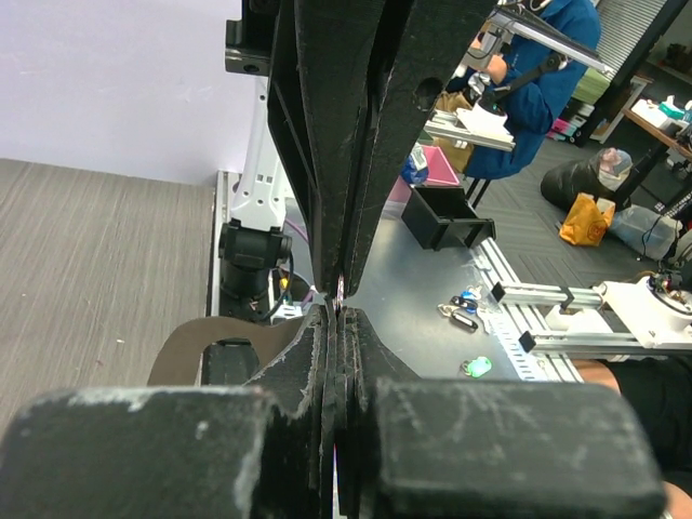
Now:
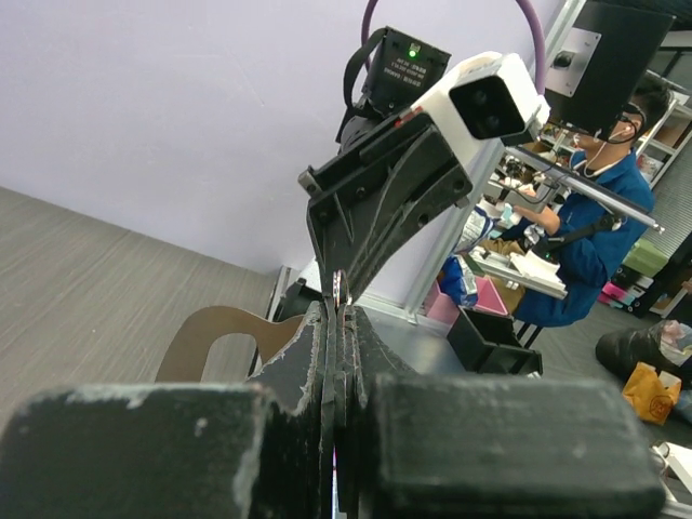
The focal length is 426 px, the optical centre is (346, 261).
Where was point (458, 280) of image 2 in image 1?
[407, 157]
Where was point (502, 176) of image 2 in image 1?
hidden
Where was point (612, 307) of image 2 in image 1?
[556, 140]
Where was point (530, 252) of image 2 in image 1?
[477, 105]
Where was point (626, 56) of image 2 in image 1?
out of view
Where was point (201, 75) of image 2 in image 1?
out of view
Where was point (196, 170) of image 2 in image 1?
[85, 76]
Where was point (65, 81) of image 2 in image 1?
out of view
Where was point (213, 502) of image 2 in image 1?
on the gripper
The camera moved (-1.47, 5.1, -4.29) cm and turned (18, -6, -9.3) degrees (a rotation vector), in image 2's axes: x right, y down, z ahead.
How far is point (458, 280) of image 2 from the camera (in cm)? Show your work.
Same point in image 1: (407, 157)
Lens distortion: small
Corrected for the turn = (407, 157) rotated by (-18, 6, 9.3) degrees = (457, 306)
Parallax in y = 306 - 280 = 26 px
Pixels from centre = 306 - 261 = 45 px
Depth = (focal length * move down - pixels from centre * move ahead) / parallax = (426 * 5.1 - 45 * (-4.29)) / 26 = (2172.6 - (-193.05)) / 26 = 2365.65 / 26 = 91.0 cm
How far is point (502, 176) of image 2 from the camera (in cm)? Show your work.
Same point in image 1: hidden, so can't triangulate
Depth: about 96.5 cm
